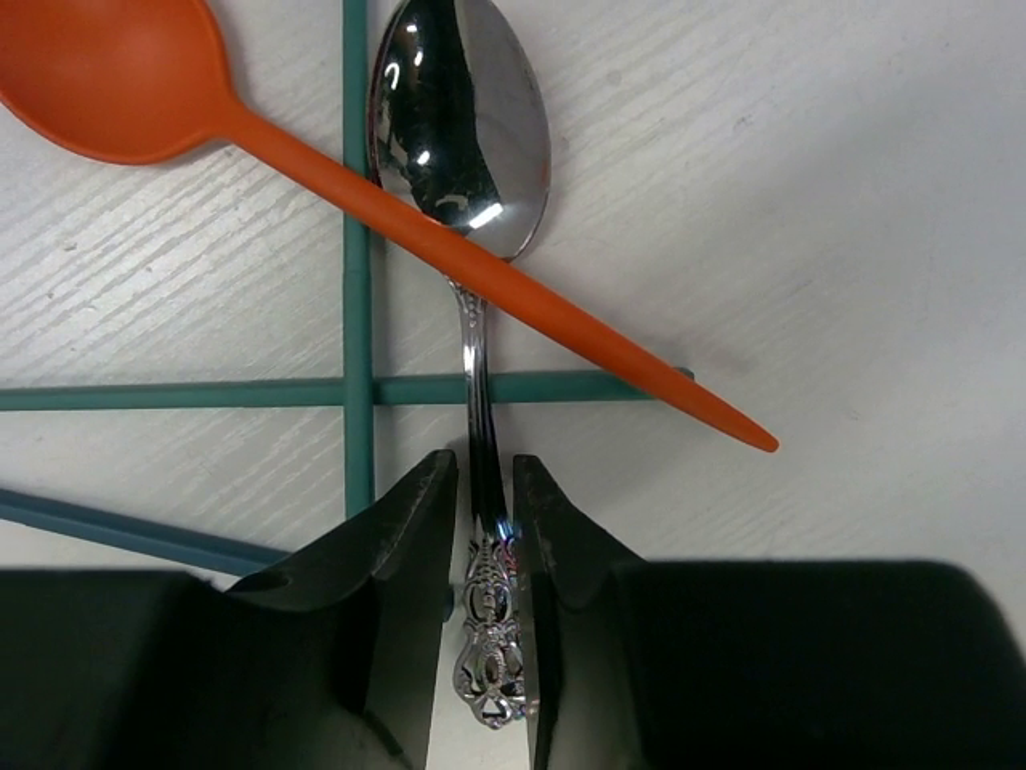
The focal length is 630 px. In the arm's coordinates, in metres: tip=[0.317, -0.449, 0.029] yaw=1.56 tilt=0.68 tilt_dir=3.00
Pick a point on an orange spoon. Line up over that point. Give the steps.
Orange spoon: at (113, 72)
Going straight down, the gripper lands at: (484, 466)
Gap right in the image ~ -0.071 m
Gap up in the image ~ 0.083 m
Image right, in the arm's axes = (cos(yaw), sin(yaw)) = (cos(1.56), sin(1.56)) = (0.011, 1.000)
Image up, in the arm's axes = (-sin(yaw), cos(yaw)) = (-1.000, 0.011)
Move = gap right * image right + gap up * image up = -0.071 * (0.011, 1.000) + 0.083 * (-1.000, 0.011) = (-0.084, -0.070) m
New position = tip + move = (0.317, -0.449) + (-0.084, -0.070) = (0.233, -0.519) m
Length of the move = sqrt((-0.084)**2 + (-0.070)**2) = 0.109 m
Lined up to begin with (within 0.02 m)? 0.109 >= 0.02, so no
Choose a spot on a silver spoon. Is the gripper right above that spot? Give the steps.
Silver spoon: at (462, 129)
Going straight down, the gripper lands at: (484, 466)
Gap right in the image ~ -0.004 m
Gap up in the image ~ 0.073 m
Image right, in the arm's axes = (cos(yaw), sin(yaw)) = (cos(1.56), sin(1.56)) = (0.011, 1.000)
Image up, in the arm's axes = (-sin(yaw), cos(yaw)) = (-1.000, 0.011)
Move = gap right * image right + gap up * image up = -0.004 * (0.011, 1.000) + 0.073 * (-1.000, 0.011) = (-0.073, -0.003) m
New position = tip + move = (0.317, -0.449) + (-0.073, -0.003) = (0.244, -0.452) m
Length of the move = sqrt((-0.073)**2 + (-0.003)**2) = 0.073 m
Lined up (within 0.02 m)? 0.073 >= 0.02, so no
